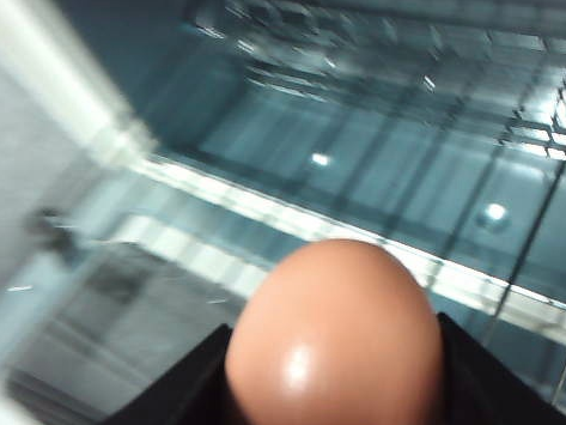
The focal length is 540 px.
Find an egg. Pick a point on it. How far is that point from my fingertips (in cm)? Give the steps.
Where the fingertips would meet: at (334, 336), depth ~ 12.3 cm
Egg: at (335, 357), depth ~ 8.6 cm
Ahead = object depth - fingertip depth = 8.6 - 12.3 = -3.7 cm
Right of the fingertips ~ 0.0 cm
Down from the fingertips ~ -0.6 cm
Straight-line distance = sqrt(ahead**2 + right**2 + down**2) = sqrt((-3.7)**2 + 0.0**2 + (-0.6)**2) = 3.7 cm
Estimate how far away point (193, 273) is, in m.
0.31
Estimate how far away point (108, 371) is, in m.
0.28
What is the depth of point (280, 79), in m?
0.36
